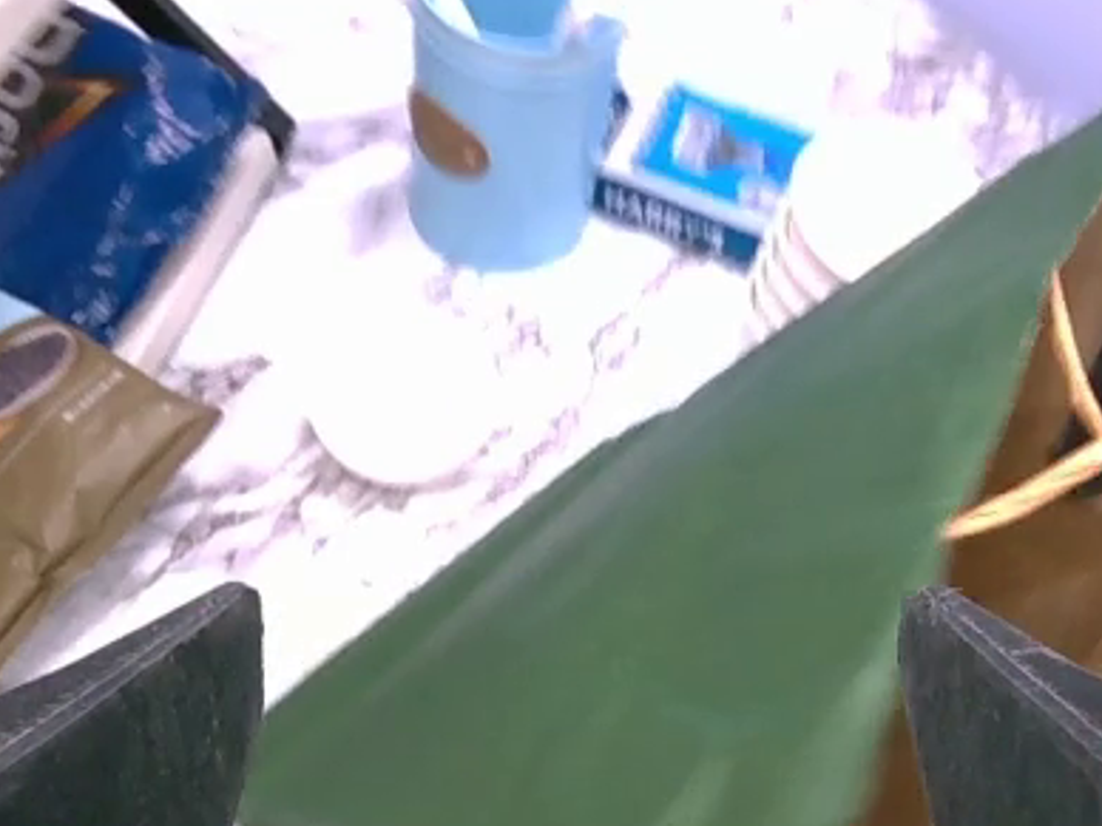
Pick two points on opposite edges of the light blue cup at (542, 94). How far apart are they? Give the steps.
Real size: about 9.6 cm
Endpoints: (416, 91), (612, 96)
Size in pixels = sqrt((612 - 416)^2 + (96 - 91)^2) = 196 px
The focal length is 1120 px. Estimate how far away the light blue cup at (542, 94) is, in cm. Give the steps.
Depth = focal length * real size / size in pixels = 1120 * 9.6 / 196 = 54.9 cm
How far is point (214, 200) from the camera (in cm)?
55.3
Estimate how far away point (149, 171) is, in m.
0.53
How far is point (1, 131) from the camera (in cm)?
52.8
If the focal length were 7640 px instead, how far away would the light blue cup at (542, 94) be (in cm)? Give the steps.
Depth = focal length * real size / size in pixels = 7640 * 9.6 / 196 = 374.2 cm
